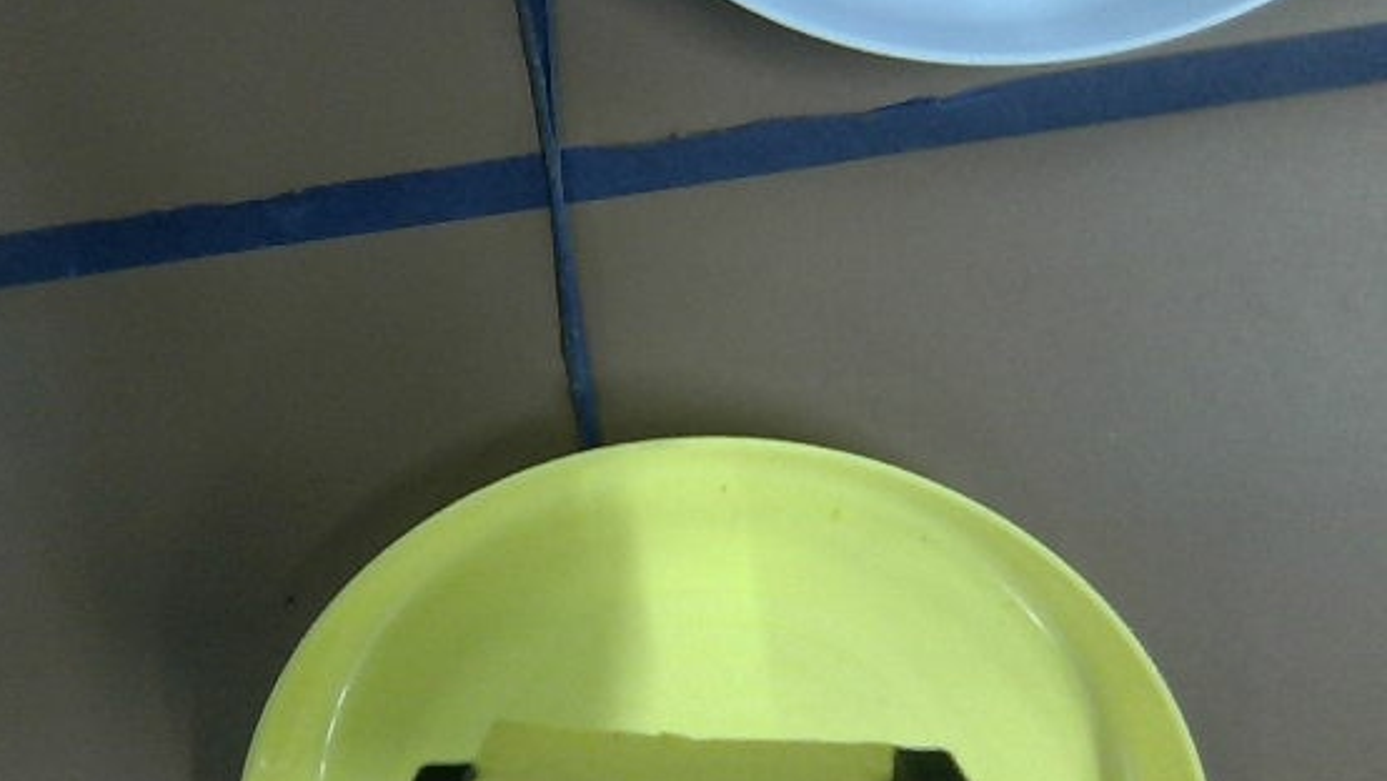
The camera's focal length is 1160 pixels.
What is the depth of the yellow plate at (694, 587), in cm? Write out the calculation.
True size ≈ 17.8 cm
Edge pixels: (288, 667), (1169, 699)
Size in pixels = sqrt((1169 - 288)^2 + (699 - 667)^2) = 882 px
Depth = focal length * true size / size in pixels = 1160 * 17.8 / 882 = 23.4 cm
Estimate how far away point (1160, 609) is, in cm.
24.1
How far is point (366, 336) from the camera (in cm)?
23.4
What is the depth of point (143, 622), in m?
0.251
